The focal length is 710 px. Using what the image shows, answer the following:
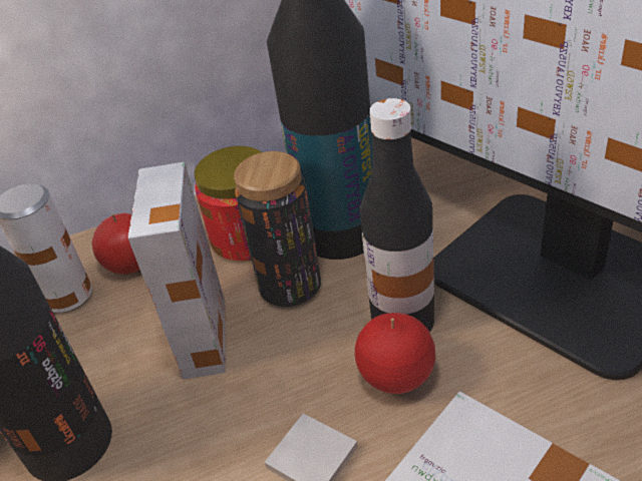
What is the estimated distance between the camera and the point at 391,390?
58.8 centimetres

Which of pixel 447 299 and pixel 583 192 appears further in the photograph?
pixel 447 299

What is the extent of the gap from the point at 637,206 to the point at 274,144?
1.900 ft

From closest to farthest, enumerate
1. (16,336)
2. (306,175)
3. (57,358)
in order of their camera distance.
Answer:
(16,336)
(57,358)
(306,175)

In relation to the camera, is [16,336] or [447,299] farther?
[447,299]

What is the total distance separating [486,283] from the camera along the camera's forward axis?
687 millimetres

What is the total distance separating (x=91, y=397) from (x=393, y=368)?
24.8 cm

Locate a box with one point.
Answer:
(180,269)

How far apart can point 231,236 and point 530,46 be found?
1.137 feet

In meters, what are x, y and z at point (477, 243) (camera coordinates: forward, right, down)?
(0.731, 0.162, 0.003)

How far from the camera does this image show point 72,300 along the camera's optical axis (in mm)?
729

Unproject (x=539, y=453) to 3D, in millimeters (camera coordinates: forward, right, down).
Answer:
(555, 171, 167)

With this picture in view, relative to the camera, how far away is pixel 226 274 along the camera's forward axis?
755 millimetres

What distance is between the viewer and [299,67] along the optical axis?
609 mm

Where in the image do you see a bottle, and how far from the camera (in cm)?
[397,220], 56.2 cm

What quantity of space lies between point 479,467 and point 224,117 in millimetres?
614

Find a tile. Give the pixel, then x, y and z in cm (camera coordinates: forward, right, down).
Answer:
(311, 452), at (56.9, -0.8, 17.0)

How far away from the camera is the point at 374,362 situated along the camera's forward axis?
579 mm

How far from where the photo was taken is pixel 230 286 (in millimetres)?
740

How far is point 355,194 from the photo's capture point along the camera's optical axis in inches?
27.66

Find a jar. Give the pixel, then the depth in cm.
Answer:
[278,227], 63.4 cm
